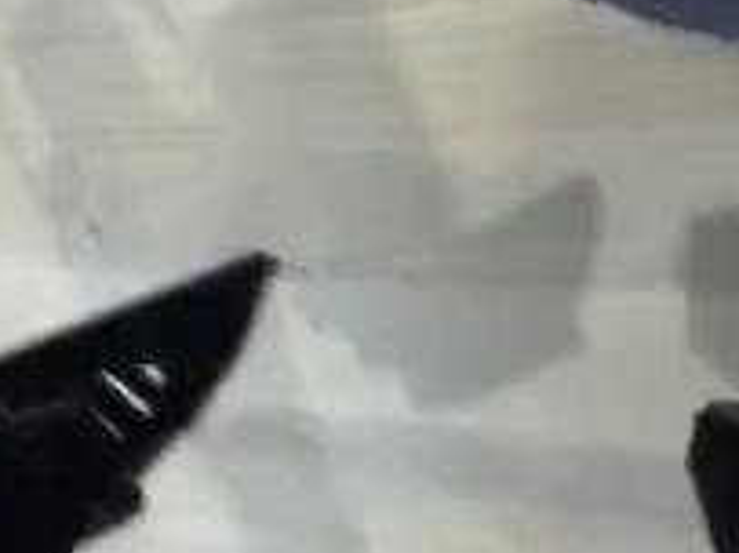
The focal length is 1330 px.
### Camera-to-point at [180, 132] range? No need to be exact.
47 centimeters.

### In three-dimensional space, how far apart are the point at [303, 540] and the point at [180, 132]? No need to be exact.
15 centimeters.

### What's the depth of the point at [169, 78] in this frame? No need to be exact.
47 centimeters.

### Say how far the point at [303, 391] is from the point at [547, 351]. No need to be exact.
10 centimeters.

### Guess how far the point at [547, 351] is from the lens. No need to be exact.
38 centimeters.

